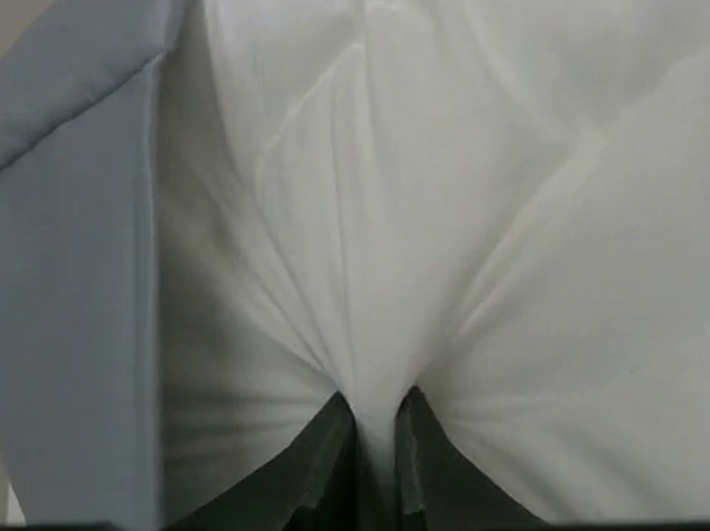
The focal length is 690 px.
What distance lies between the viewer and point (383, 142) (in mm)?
166

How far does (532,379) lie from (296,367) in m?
0.056

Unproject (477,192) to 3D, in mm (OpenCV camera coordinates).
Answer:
(27, -16, 152)

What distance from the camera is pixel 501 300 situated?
0.467 feet

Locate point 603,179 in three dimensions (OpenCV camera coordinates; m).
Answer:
(0.053, -0.018, 0.144)

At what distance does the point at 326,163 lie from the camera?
0.171 metres

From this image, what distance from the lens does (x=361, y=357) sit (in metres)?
0.144

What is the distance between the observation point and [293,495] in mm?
87

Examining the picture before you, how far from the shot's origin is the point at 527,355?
0.464 ft

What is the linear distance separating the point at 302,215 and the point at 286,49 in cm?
4.9

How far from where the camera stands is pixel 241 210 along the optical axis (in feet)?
0.614

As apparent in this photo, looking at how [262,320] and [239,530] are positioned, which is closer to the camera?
[239,530]

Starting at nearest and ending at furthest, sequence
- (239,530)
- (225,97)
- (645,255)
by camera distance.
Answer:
(239,530)
(645,255)
(225,97)

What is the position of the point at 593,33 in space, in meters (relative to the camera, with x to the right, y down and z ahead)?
(0.052, -0.050, 0.149)

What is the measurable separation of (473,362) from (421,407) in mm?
22

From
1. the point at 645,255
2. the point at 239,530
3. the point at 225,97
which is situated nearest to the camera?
the point at 239,530

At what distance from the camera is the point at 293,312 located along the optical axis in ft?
0.538

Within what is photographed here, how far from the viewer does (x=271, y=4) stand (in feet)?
0.629

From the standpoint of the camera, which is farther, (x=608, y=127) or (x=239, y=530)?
(x=608, y=127)

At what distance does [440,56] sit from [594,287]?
68 mm

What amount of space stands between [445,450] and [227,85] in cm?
12.9
